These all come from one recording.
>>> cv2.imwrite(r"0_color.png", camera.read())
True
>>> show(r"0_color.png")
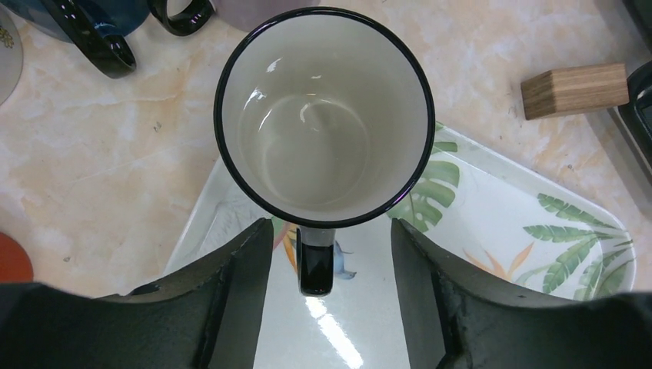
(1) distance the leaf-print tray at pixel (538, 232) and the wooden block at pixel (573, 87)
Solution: Roughly 10.5 cm.
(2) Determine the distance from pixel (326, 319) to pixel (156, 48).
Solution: It's about 21.4 cm.
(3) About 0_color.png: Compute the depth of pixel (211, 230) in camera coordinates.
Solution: Pixel (211, 230) sits about 21.7 cm away.
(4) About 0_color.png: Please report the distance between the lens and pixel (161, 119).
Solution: 21.8 cm or so.
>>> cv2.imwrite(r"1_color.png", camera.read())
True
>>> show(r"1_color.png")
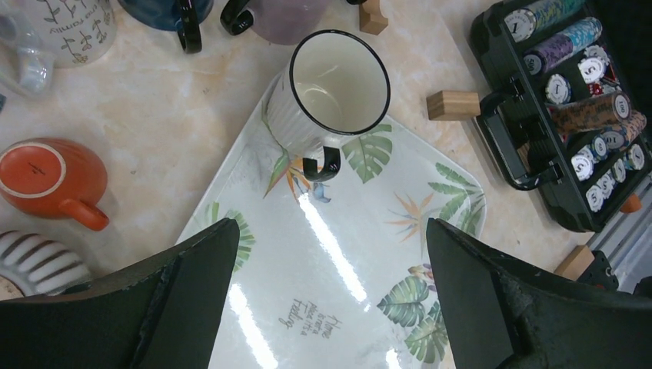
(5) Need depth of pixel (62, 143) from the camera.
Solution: Around 23.9 cm.
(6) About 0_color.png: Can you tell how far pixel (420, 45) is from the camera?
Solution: Approximately 24.4 cm.
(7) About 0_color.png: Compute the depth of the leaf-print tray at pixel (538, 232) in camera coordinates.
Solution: 25.0 cm, roughly.
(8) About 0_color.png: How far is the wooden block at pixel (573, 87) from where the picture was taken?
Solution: 22.6 cm, roughly.
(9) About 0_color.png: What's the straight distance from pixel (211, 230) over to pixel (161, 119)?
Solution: It comes to 8.0 cm.
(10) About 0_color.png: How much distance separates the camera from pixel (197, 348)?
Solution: Looks like 6.5 cm.
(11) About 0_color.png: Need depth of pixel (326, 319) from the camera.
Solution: Depth: 22.4 cm.
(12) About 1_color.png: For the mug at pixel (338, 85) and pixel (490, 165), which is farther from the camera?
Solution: Pixel (490, 165) is further away.
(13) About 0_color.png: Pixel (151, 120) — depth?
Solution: About 21.8 cm from the camera.
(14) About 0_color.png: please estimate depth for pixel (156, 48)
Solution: It's 21.9 cm away.
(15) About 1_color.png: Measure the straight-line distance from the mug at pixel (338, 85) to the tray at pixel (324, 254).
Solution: Around 17.2 cm.
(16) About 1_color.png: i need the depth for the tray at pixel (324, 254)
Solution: The tray at pixel (324, 254) sits about 34.2 cm away.
